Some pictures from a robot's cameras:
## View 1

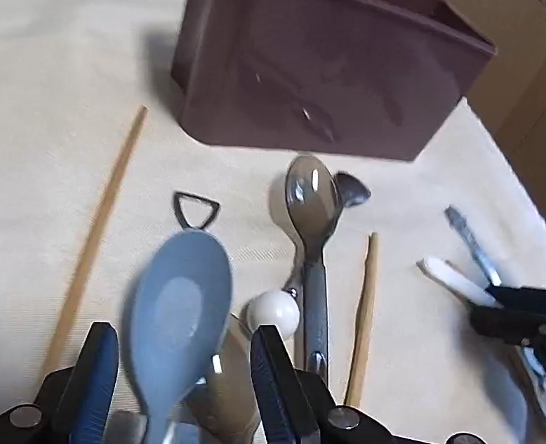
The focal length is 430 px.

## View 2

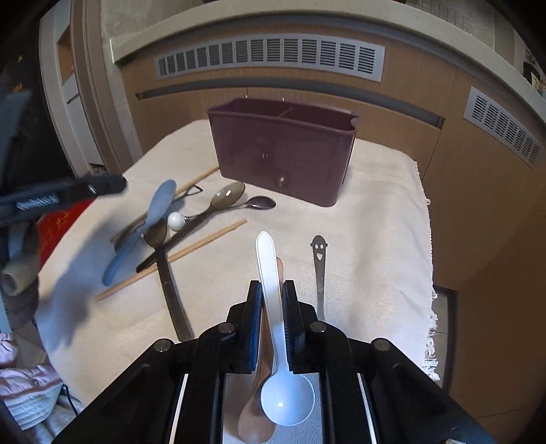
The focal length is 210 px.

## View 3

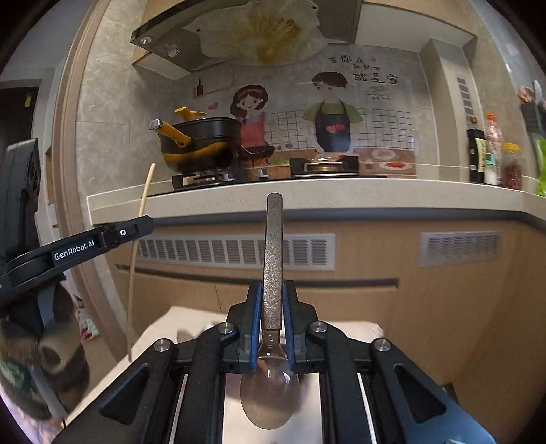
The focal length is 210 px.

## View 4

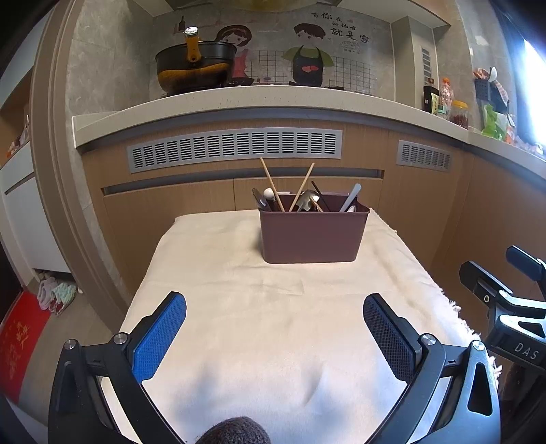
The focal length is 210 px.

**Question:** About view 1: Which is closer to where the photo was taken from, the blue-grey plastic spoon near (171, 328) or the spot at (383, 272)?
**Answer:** The blue-grey plastic spoon near (171, 328).

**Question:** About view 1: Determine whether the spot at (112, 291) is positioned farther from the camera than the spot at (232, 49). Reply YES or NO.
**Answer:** NO.

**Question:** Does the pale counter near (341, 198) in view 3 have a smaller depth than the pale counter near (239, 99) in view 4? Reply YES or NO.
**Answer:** YES.

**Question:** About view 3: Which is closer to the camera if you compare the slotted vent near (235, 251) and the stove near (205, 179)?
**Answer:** The slotted vent.

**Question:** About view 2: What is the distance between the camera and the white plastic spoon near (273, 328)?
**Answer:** About 4.8 inches.

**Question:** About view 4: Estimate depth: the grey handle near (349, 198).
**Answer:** About 14.9 inches.

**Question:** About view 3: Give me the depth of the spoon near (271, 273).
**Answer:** About 5.3 inches.

